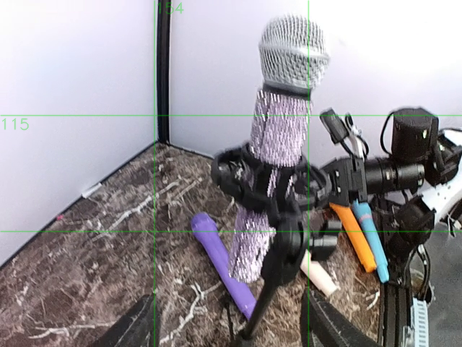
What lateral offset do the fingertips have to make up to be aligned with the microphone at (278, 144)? 3.3 centimetres to the right
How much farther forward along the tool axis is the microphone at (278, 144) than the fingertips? 9.7 centimetres
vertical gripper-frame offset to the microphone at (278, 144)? 3.8 centimetres up
